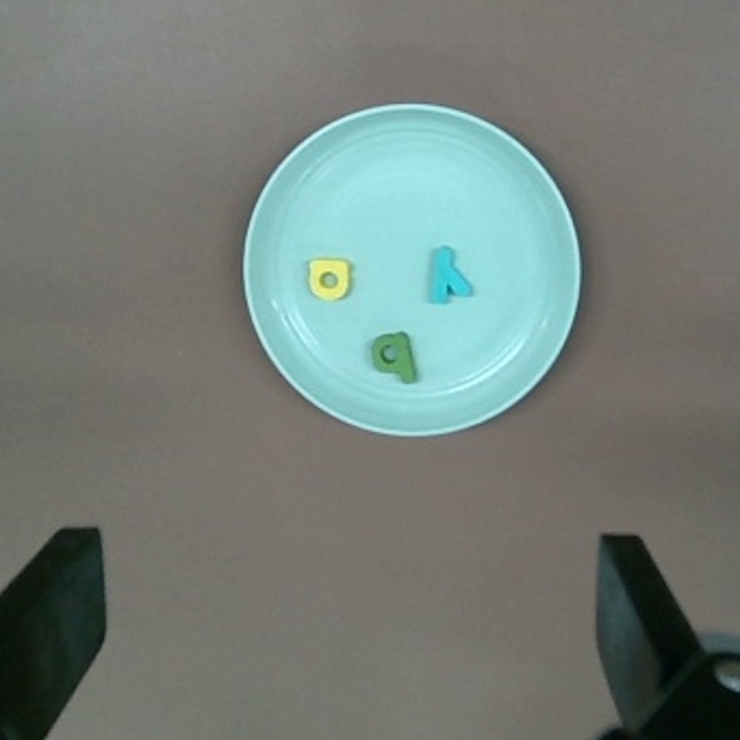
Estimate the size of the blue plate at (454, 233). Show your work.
True size ≈ 19.8 cm
Edge pixels: (244, 270), (578, 270)
Apparent size = 578 − 244 = 334 px
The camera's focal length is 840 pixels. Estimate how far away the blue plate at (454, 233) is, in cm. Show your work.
Depth = focal length × true size / apparent size = 840 × 19.8 / 334 = 49.8 cm
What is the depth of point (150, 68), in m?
0.518
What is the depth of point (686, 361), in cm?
51.1
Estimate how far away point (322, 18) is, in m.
0.503
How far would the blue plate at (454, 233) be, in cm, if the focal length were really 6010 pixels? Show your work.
Depth = focal length × true size / apparent size = 6010 × 19.8 / 334 = 356.3 cm
